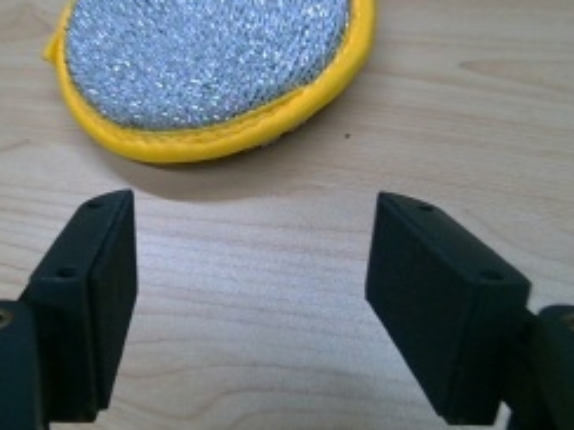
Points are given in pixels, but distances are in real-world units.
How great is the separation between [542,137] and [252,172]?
96mm

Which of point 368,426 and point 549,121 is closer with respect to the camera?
point 368,426

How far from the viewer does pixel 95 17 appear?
0.182 meters

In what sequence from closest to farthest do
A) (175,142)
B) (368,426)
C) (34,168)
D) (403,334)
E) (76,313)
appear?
1. (76,313)
2. (403,334)
3. (368,426)
4. (175,142)
5. (34,168)

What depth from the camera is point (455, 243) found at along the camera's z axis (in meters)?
0.086

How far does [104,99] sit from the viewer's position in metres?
0.165

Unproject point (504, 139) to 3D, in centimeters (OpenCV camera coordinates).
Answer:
(7.1, -2.5, 18.3)

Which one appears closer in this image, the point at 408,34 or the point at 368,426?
the point at 368,426

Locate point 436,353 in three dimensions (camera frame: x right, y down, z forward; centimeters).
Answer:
(2.3, 2.1, 8.3)

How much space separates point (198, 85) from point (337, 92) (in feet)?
0.148

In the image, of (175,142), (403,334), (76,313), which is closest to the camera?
(76,313)

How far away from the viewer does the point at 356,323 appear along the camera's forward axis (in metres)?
0.151

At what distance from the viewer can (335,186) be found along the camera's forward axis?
0.573 ft

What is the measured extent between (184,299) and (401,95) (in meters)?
0.108

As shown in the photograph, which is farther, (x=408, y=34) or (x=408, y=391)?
(x=408, y=34)

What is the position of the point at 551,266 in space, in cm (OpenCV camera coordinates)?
(7.5, 1.5, 16.0)

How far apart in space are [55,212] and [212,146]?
0.064m

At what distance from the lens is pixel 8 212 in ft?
0.565

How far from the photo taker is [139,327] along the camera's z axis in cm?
15.1

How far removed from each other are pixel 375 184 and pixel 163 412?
0.097 metres

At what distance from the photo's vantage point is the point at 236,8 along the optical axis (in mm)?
180

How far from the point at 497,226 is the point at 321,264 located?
5.5cm

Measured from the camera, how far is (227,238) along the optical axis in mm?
165
